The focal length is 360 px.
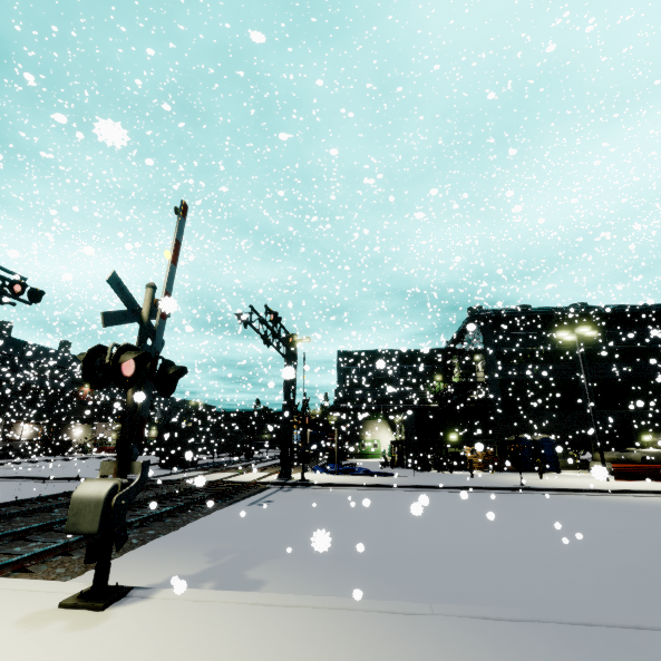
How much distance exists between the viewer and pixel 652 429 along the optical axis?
102 feet

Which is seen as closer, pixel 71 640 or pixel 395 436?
pixel 71 640

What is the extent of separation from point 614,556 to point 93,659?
10.6m

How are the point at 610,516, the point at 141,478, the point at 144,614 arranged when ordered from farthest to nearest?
the point at 610,516
the point at 141,478
the point at 144,614

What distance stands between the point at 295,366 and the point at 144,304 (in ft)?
59.4

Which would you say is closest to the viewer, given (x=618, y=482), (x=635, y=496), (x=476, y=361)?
(x=635, y=496)

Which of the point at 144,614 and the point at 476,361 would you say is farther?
the point at 476,361

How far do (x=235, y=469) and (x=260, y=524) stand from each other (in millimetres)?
18570

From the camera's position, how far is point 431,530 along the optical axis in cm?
1095

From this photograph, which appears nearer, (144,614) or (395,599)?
(144,614)

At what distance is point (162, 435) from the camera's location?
34286mm

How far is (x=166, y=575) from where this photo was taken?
7.11 metres

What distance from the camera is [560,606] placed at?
5914 mm

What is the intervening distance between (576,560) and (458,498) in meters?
9.00

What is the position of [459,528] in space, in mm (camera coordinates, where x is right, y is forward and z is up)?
(4005, 11109, -6166)

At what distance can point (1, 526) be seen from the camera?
10.5 meters

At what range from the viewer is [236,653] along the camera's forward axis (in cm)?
407

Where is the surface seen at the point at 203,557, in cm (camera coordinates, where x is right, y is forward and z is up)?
(-291, 820, -522)

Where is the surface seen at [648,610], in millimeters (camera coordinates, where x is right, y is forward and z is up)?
(5163, 5846, -4558)

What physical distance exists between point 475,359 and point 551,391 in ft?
25.0

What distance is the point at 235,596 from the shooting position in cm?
544

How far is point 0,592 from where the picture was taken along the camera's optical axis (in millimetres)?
5647

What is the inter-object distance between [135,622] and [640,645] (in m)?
6.29
